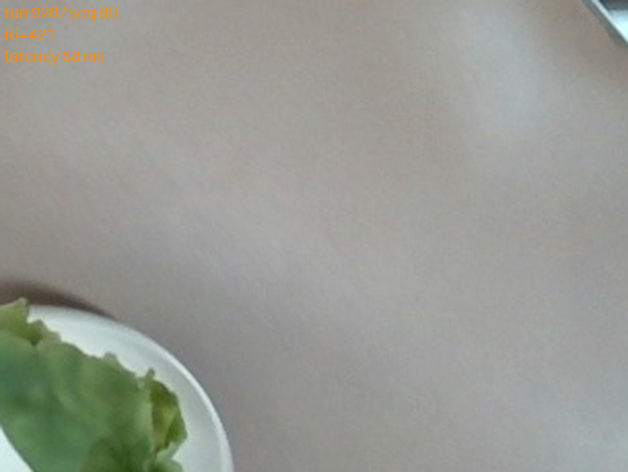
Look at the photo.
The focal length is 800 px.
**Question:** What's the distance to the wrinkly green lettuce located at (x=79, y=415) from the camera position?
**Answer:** It's roughly 139 millimetres from the lens.

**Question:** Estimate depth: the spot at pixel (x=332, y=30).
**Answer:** 369 millimetres from the camera.

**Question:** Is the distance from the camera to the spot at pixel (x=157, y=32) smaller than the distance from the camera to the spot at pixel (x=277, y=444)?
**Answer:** yes

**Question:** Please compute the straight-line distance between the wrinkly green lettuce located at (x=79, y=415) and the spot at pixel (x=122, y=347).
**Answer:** Just about 196 millimetres.

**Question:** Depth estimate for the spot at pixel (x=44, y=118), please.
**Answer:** It's about 309 millimetres away.

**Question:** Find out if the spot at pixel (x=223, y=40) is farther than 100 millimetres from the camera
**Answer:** yes

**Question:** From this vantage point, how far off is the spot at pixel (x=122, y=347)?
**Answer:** Around 330 millimetres.

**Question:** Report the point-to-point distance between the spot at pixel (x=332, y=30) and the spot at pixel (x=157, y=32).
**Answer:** approx 83 millimetres

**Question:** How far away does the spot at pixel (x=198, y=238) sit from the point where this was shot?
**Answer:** Approximately 357 millimetres.

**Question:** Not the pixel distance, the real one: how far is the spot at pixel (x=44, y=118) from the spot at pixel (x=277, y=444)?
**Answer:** Close to 203 millimetres.

